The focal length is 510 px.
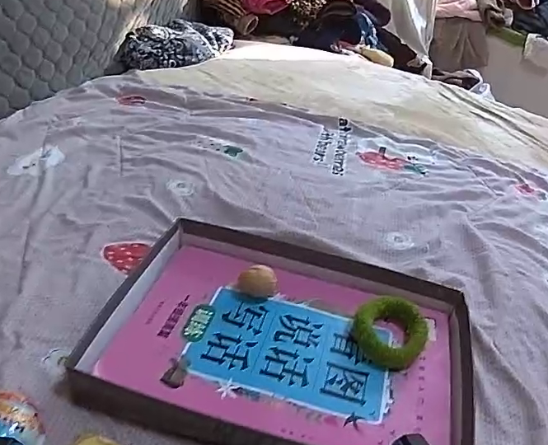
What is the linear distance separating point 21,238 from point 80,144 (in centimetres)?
24.5

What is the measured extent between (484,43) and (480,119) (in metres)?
1.520

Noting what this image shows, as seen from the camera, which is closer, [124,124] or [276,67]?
[124,124]

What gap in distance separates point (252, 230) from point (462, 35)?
7.815ft

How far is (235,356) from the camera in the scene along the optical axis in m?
0.404

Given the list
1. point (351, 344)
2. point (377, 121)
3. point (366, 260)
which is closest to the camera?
point (351, 344)

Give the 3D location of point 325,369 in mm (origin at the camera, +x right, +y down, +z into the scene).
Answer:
(44, 120, 405)

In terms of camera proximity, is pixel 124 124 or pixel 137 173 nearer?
pixel 137 173

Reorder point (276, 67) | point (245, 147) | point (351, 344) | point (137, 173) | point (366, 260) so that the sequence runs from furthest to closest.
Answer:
point (276, 67) → point (245, 147) → point (137, 173) → point (366, 260) → point (351, 344)

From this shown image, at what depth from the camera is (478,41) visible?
8.079ft

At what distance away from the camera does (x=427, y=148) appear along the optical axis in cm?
89.1

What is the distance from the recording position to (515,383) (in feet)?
1.362

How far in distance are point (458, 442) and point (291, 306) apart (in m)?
0.199

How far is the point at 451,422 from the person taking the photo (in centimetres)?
36.7

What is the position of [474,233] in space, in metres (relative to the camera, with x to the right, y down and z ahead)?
(0.256, 0.007, 0.613)

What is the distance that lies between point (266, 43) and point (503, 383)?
1483mm

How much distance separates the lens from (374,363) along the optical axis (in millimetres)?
420

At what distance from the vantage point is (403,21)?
7.470 ft

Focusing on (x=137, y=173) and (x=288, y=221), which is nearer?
(x=288, y=221)

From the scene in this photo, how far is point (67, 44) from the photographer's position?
1.032 metres

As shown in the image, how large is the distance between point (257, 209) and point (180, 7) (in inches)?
48.57

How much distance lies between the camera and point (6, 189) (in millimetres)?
577

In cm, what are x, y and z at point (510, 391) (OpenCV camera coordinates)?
(22.1, 14.4, 40.9)
